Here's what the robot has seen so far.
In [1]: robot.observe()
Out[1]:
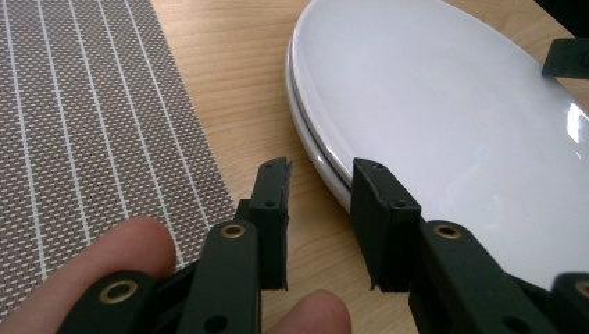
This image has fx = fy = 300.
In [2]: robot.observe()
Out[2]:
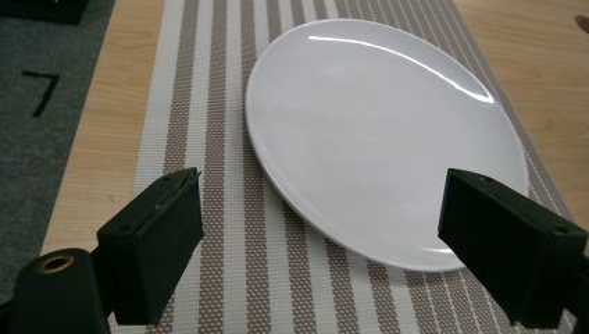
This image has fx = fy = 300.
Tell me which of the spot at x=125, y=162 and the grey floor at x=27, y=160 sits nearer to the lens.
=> spot at x=125, y=162
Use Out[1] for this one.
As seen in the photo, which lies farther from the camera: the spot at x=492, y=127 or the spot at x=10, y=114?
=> spot at x=492, y=127
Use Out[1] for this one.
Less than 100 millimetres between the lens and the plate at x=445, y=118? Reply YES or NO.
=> NO
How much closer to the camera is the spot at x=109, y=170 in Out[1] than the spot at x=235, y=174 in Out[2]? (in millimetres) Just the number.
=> 62
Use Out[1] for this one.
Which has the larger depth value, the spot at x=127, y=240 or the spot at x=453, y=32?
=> spot at x=453, y=32
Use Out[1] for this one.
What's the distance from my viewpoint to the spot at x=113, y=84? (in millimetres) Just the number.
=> 137
